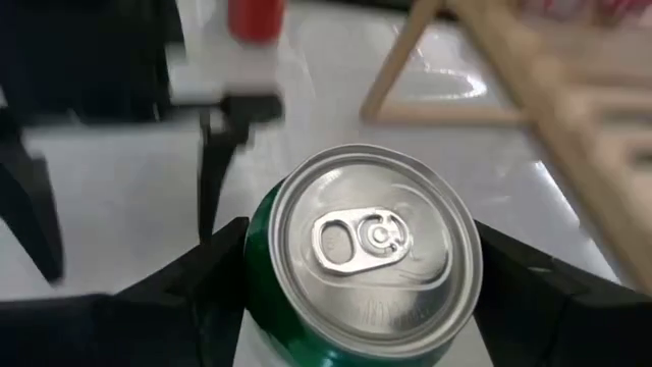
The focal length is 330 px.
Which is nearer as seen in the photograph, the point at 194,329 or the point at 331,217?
the point at 194,329

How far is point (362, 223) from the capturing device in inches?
3.35

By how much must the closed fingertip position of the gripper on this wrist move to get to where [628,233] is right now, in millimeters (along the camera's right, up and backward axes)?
(117, -3, -29)

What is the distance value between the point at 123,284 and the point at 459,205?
8.57 inches

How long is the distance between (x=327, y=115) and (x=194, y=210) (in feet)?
0.549

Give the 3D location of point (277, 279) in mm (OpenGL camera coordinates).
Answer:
(-11, -22, -75)

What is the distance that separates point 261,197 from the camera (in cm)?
27.6

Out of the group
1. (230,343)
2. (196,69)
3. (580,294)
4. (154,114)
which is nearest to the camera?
(580,294)

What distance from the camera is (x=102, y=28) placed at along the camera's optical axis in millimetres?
116

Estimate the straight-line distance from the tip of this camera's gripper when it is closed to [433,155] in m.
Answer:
0.280

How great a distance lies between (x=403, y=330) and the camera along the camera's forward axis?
75 mm

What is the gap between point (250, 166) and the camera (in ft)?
0.947

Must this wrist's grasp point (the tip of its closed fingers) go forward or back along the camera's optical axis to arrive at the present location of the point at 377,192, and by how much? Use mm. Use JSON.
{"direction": "back", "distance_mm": 19}

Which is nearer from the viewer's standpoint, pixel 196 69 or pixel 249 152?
pixel 249 152

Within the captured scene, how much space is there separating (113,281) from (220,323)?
0.598ft

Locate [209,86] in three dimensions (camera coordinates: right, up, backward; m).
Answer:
(-0.113, 0.095, -0.324)

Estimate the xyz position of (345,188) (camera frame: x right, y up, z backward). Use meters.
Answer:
(0.006, -0.001, -0.090)

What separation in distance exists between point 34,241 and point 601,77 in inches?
12.47

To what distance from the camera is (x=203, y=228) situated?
0.650ft

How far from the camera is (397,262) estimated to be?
8.2 centimetres

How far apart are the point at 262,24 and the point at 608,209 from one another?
0.335m

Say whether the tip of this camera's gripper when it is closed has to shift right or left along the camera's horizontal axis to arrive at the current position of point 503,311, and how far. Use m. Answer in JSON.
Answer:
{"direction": "right", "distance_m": 0.034}

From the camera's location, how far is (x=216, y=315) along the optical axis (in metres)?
0.072

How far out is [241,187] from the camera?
0.904 feet

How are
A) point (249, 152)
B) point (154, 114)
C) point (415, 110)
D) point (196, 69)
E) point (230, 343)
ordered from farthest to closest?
point (415, 110) > point (196, 69) > point (249, 152) > point (154, 114) > point (230, 343)

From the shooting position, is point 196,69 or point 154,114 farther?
point 196,69

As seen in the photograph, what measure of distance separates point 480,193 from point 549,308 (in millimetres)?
310
